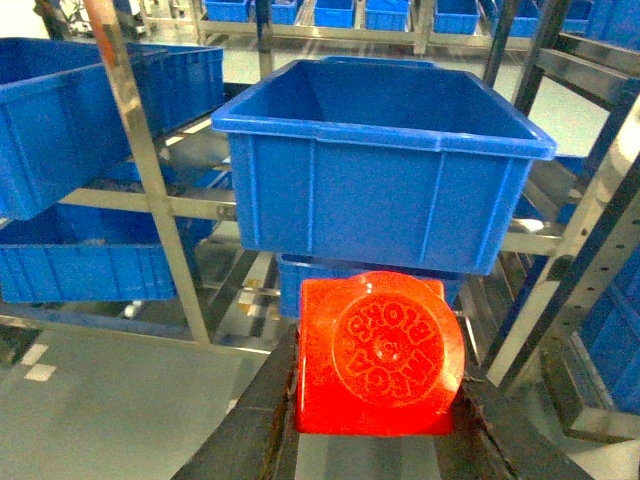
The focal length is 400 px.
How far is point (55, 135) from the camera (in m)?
0.58
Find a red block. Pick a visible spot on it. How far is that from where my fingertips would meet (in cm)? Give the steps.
Where the fingertips would meet: at (361, 338), depth: about 10.1 cm
Red block: at (375, 350), depth: about 7.6 cm
Ahead = object depth - fingertip depth = 7.6 - 10.1 = -2.5 cm
Right of the fingertips: about 0.0 cm
Down from the fingertips: about -0.4 cm
Distance = sqrt(ahead^2 + right^2 + down^2) = sqrt((-2.5)^2 + 0.0^2 + (-0.4)^2) = 2.5 cm
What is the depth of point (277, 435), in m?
0.07
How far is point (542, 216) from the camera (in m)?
0.72
